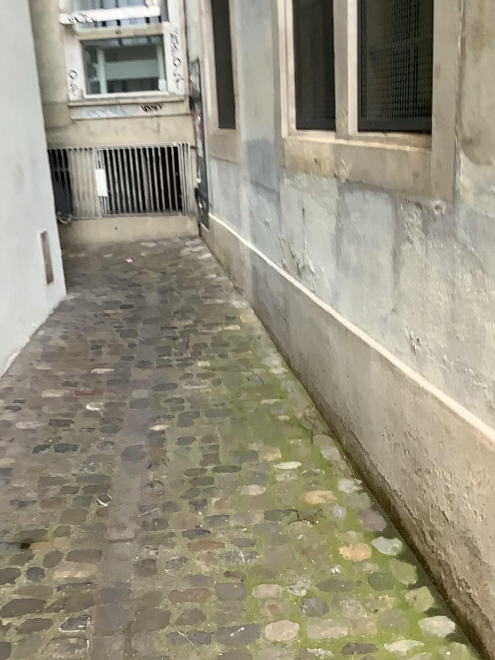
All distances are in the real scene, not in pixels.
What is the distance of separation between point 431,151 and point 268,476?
129 cm

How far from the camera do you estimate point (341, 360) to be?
9.10 feet

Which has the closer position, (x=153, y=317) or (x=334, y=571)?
(x=334, y=571)

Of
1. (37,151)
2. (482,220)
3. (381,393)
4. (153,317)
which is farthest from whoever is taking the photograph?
(37,151)

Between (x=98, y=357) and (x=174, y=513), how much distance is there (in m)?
1.48

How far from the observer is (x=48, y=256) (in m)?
4.77

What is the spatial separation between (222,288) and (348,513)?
2.55m

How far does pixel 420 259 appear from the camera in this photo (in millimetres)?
2033

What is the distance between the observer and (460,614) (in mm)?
1936

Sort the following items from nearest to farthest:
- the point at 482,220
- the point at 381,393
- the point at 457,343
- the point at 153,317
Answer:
the point at 482,220
the point at 457,343
the point at 381,393
the point at 153,317

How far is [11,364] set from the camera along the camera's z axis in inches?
148

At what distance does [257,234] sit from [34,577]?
2256 mm

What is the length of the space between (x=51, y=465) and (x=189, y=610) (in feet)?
3.20

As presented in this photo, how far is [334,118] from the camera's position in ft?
8.85

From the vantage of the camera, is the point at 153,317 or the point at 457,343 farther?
the point at 153,317

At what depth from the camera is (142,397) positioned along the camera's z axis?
3.36 metres

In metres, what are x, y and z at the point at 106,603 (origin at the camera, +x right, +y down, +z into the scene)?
(-0.39, 0.75, 2.10)

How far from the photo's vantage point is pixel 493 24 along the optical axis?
1.53 m

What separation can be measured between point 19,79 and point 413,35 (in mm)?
2981

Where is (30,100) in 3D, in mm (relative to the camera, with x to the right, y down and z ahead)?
(-1318, -1391, 4676)

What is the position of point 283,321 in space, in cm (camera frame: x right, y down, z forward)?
(17, -4, 362)

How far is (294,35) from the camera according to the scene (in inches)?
126
